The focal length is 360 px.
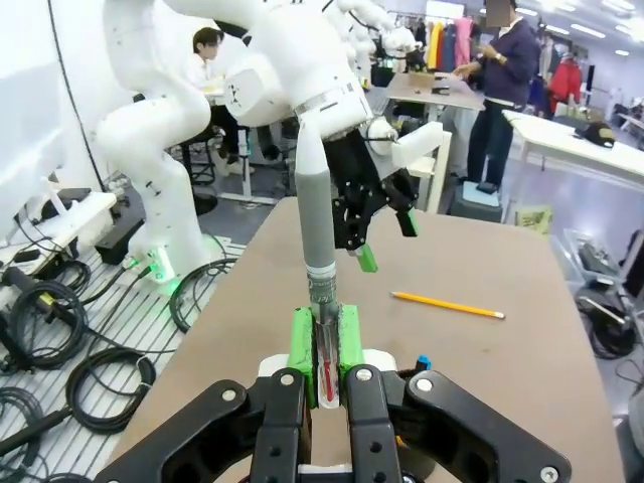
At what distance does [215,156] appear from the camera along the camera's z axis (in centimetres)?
288.1

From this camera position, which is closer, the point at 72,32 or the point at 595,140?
the point at 595,140

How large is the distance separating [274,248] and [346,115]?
34.4 cm

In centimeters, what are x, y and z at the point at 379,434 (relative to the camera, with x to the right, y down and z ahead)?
(1.3, 4.3, 7.7)

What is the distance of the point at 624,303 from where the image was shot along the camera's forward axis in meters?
1.61

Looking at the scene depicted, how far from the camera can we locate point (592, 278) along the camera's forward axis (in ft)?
5.86

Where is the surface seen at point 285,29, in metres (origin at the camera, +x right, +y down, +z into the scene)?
(-0.043, -0.246, 0.354)

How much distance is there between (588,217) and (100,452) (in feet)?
11.88

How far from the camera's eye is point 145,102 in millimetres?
584

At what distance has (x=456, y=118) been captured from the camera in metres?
2.90

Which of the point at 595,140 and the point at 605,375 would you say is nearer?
the point at 605,375

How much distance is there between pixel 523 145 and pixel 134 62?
161.9 centimetres

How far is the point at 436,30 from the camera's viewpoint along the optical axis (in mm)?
3375

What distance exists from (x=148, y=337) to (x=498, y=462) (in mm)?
684

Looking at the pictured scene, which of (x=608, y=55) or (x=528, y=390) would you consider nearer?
(x=528, y=390)

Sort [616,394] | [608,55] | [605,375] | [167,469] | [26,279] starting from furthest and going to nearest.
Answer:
[608,55], [605,375], [616,394], [26,279], [167,469]

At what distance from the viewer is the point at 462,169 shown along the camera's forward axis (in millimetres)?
3088

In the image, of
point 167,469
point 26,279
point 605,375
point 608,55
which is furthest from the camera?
point 608,55

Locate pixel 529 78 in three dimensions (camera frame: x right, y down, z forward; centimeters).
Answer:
(140.2, -116.2, 200.9)

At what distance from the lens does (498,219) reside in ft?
5.85

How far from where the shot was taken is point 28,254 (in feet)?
2.31

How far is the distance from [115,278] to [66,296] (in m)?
0.12

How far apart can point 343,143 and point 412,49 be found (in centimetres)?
207.2
